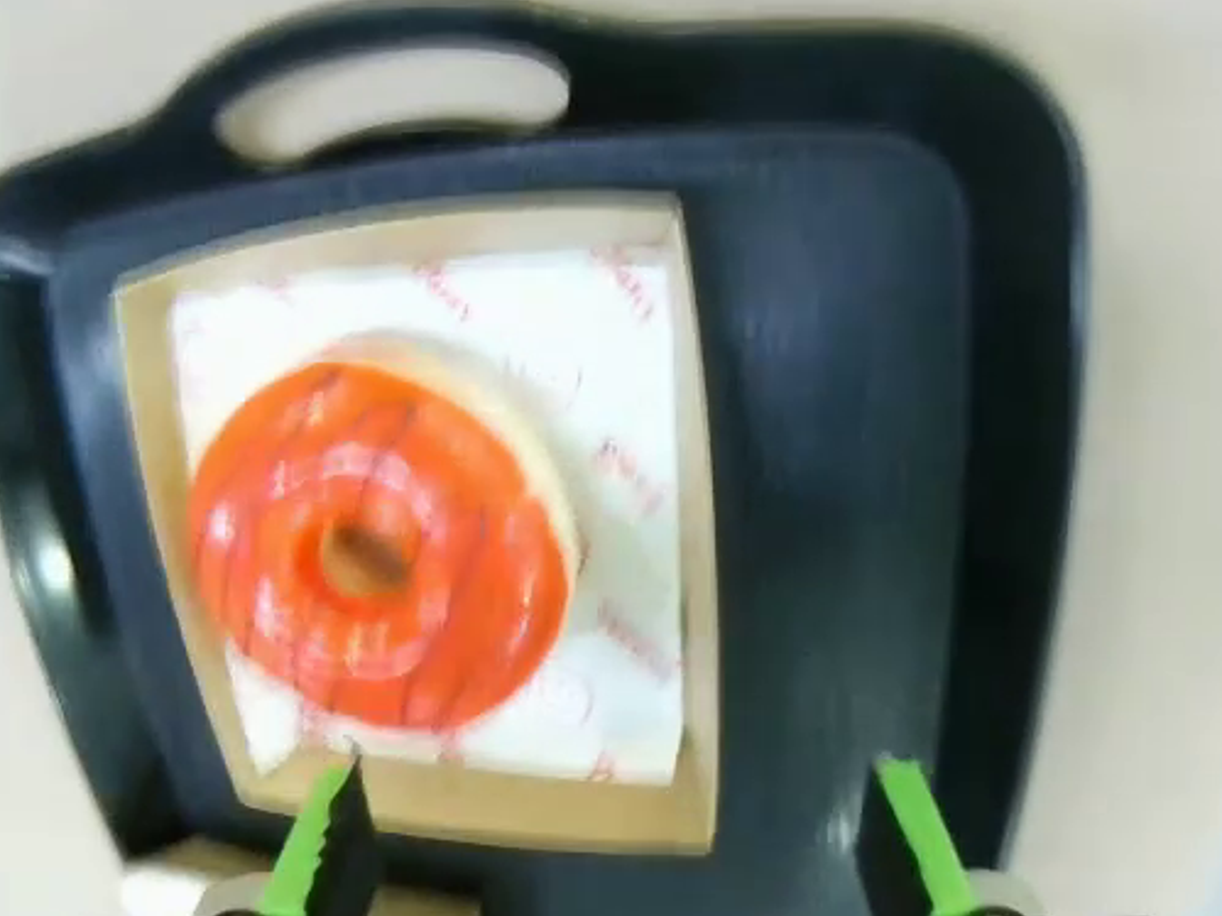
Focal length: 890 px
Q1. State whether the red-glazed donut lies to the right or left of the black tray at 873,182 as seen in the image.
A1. left

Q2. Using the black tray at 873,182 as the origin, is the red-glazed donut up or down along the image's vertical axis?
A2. down

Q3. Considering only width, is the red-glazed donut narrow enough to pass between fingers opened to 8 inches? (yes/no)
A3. yes

